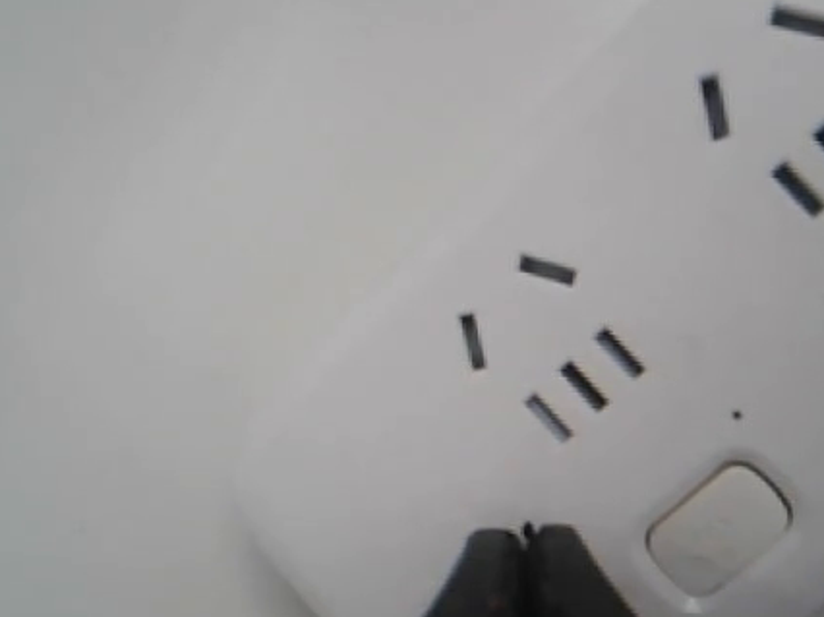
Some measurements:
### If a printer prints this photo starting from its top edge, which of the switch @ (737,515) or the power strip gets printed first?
the power strip

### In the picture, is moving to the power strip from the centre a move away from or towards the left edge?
away from

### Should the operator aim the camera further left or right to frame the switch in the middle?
right

